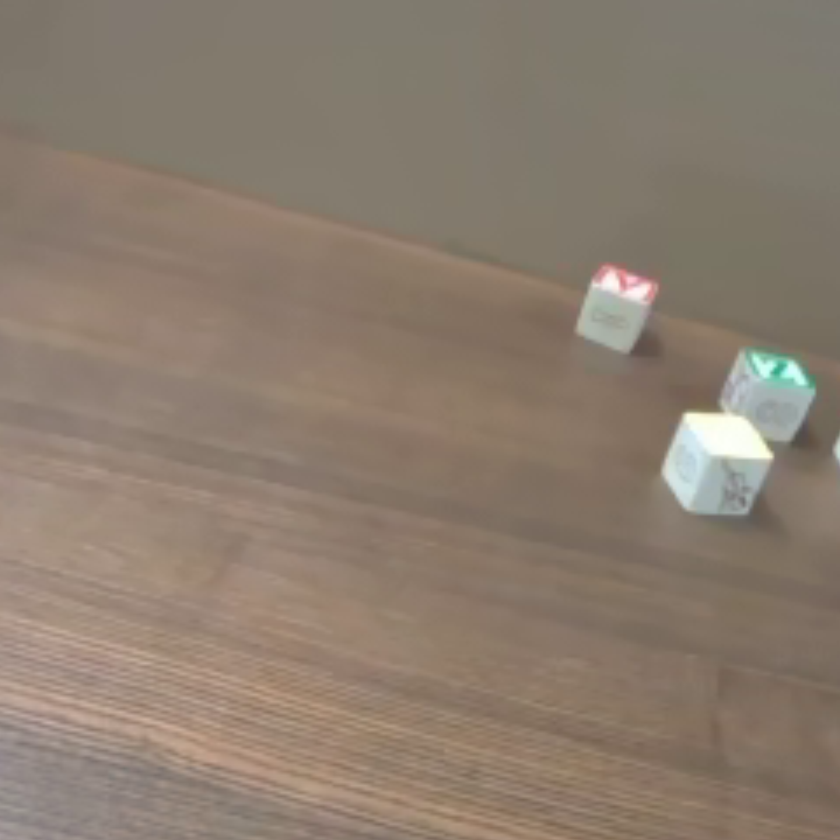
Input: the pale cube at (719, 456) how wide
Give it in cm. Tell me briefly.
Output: The width of the pale cube at (719, 456) is 3.8 cm.
